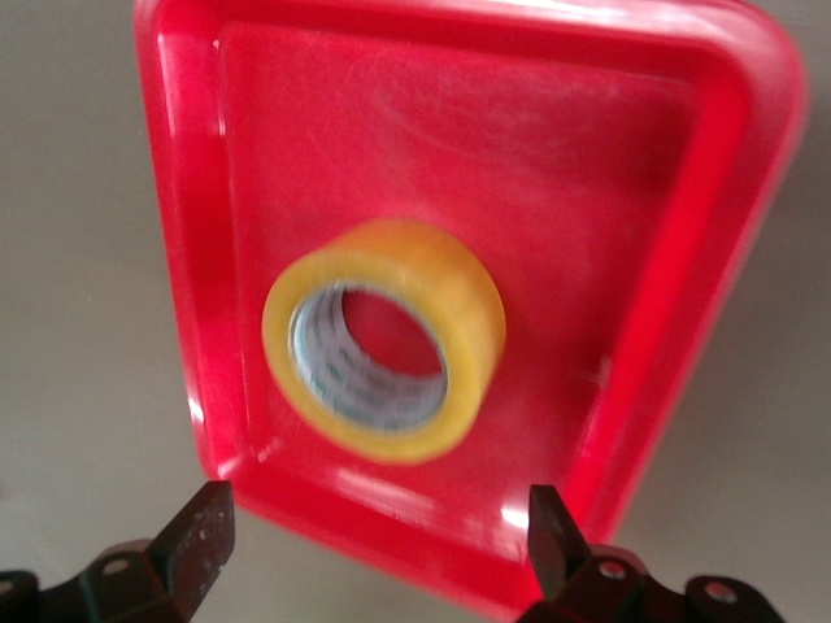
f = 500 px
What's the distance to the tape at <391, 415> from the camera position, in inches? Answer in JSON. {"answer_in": 10.3}
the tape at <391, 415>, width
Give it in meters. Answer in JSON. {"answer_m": 0.108}
